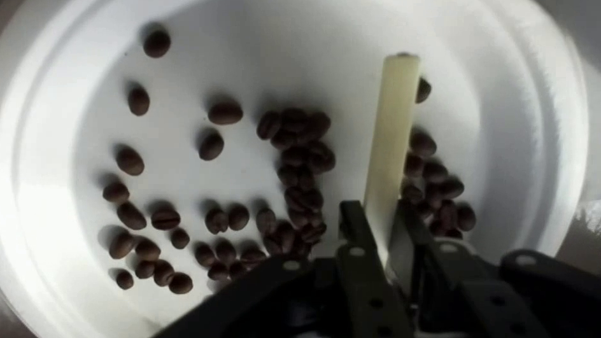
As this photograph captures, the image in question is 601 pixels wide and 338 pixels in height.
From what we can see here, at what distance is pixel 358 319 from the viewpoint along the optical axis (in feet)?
0.303

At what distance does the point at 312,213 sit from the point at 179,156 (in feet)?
0.187

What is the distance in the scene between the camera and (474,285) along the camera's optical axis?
104 mm

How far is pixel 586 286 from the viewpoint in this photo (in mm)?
110

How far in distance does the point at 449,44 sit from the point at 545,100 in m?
0.044

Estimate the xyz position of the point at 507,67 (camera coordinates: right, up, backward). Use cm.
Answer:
(7.3, 3.6, -16.7)

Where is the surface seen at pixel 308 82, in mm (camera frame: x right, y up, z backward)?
(3, 31, -167)

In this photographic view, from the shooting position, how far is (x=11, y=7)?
144 mm

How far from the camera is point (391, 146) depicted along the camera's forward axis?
0.151 metres

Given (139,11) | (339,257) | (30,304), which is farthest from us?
(30,304)

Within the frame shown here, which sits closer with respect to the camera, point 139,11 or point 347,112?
point 139,11

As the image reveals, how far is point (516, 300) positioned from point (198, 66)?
119 millimetres

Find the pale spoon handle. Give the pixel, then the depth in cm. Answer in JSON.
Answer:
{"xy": [393, 129], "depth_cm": 14.8}

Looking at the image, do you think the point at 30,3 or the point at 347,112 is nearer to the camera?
the point at 30,3

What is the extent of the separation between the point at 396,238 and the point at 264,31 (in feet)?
0.272

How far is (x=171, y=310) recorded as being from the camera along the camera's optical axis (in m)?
0.200

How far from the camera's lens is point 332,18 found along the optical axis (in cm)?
15.7

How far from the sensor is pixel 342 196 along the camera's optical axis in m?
0.189
